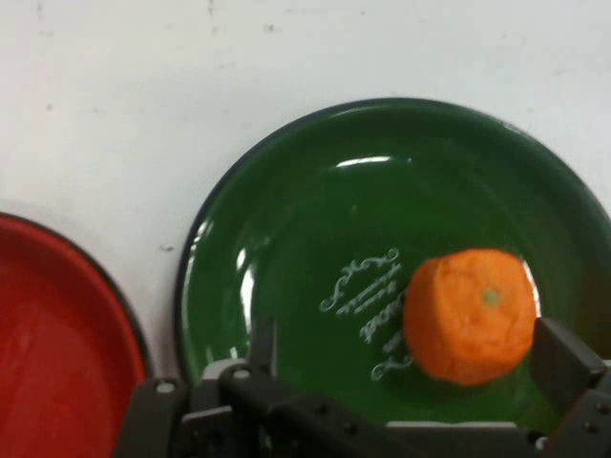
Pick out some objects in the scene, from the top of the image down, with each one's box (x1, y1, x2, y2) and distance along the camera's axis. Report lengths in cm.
1. green plate: [176, 99, 611, 430]; 32.1 cm
2. red plate: [0, 215, 146, 458]; 30.1 cm
3. orange toy mandarin: [403, 249, 537, 385]; 25.6 cm

